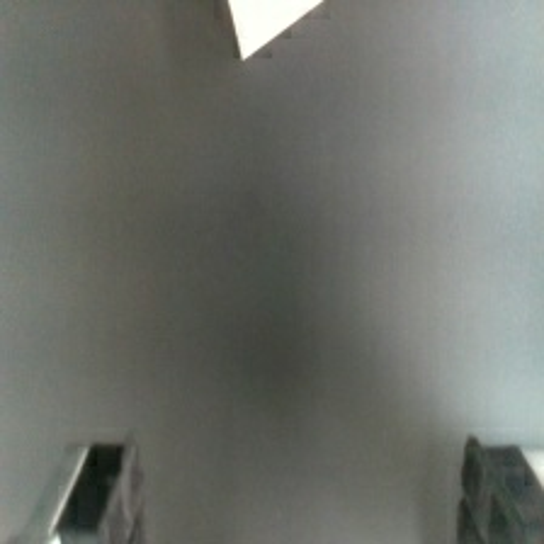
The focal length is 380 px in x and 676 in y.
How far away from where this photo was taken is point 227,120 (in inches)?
5.29

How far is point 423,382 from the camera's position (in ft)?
0.479

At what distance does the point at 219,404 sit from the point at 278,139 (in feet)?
0.194

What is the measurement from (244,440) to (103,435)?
52mm

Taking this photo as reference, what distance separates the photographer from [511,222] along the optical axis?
141mm

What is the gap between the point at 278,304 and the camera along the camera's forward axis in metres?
0.141

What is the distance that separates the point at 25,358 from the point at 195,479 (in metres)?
0.066

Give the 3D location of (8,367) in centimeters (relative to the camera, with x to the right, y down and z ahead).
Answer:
(-9.7, 2.1, 14.0)

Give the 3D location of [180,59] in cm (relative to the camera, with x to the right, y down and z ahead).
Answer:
(-3.3, -4.0, 13.2)

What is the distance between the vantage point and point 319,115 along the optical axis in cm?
13.5

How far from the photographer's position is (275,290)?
14.1cm

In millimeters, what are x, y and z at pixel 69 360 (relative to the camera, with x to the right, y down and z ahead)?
(-75, 19, 140)

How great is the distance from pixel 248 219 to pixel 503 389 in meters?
0.104

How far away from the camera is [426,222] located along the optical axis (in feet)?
0.460

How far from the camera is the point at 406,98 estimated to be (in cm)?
13.6

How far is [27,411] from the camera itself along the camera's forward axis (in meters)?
0.141

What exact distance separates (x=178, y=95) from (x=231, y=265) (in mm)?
38

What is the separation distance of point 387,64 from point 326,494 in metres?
0.092
